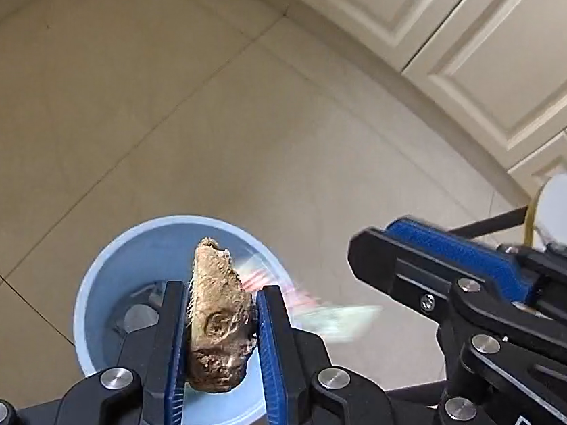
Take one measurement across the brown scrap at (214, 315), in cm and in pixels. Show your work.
Actual size ≈ 1.7 cm
Edge pixels: (188, 314), (254, 318)
Apparent size = √((254 - 188)² + (318 - 314)²) = 66 px
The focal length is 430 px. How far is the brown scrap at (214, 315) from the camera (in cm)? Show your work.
Depth = focal length · actual size / apparent size = 430 · 1.7 / 66 = 11.1 cm
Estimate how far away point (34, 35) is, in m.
0.863
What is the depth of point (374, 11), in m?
1.057
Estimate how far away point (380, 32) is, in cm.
109.2
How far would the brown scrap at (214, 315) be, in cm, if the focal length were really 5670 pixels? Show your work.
Depth = focal length · actual size / apparent size = 5670 · 1.7 / 66 = 146.0 cm
